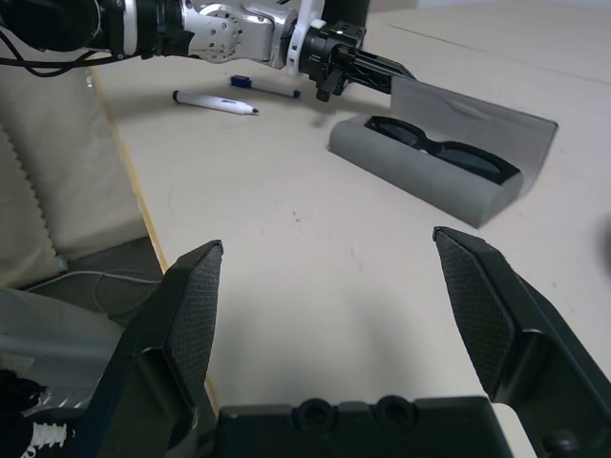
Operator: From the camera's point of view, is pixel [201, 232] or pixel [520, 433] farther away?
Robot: pixel [201, 232]
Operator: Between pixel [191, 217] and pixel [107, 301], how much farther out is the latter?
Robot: about 77.7 cm
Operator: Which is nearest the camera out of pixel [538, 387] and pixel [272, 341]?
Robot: pixel [538, 387]
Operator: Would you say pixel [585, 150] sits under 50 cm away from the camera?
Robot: yes
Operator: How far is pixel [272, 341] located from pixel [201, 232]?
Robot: about 9.9 cm
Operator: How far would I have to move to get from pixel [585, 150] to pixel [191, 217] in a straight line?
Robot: about 36.5 cm
